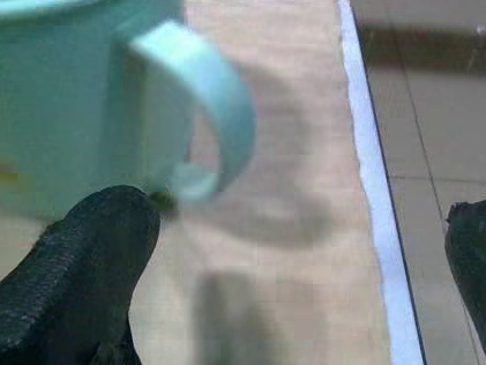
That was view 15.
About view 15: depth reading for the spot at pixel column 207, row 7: 232 mm
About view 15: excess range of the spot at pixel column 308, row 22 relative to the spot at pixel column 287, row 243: 69 mm
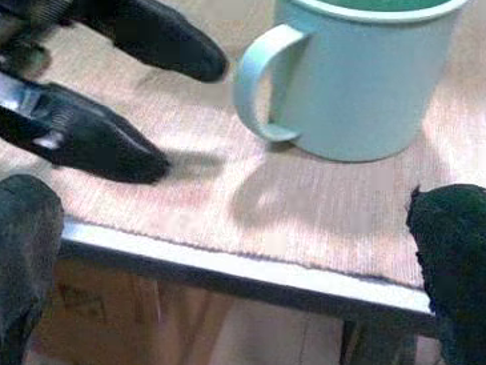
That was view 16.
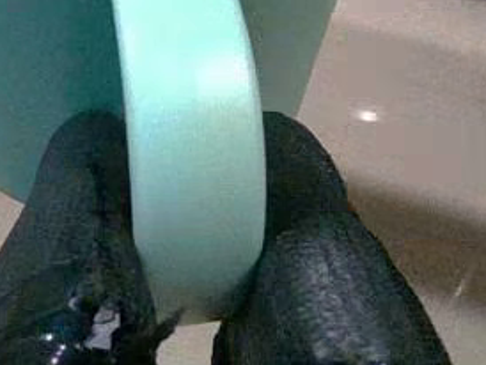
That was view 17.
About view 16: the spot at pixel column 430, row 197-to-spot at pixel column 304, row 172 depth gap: 166 mm
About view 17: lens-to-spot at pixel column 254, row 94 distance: 66 mm
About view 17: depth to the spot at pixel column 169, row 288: 67 mm
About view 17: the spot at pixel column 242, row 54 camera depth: 67 mm
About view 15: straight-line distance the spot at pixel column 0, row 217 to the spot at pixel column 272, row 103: 111 mm
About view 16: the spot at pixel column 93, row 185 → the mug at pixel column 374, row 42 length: 143 mm
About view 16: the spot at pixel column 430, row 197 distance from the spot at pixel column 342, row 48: 138 mm
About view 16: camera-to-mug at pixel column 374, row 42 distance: 216 mm
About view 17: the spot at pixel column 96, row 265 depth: 62 mm
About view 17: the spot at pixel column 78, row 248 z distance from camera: 63 mm
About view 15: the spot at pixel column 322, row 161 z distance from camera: 181 mm
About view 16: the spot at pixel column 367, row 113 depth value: 242 mm
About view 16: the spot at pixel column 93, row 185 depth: 256 mm
